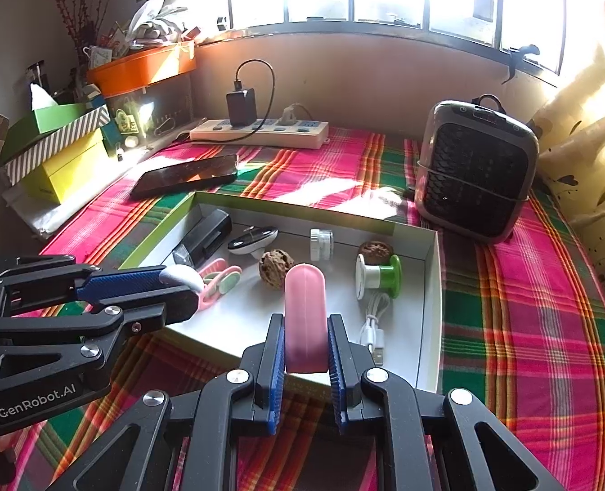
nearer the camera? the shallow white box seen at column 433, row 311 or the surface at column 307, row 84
shallow white box seen at column 433, row 311
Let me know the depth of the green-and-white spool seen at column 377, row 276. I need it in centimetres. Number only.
19.5
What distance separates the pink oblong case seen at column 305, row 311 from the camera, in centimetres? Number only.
11.1
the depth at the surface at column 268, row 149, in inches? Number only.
16.8
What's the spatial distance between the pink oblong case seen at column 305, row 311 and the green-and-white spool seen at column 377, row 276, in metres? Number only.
0.099
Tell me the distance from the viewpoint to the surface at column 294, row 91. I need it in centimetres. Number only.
52.0
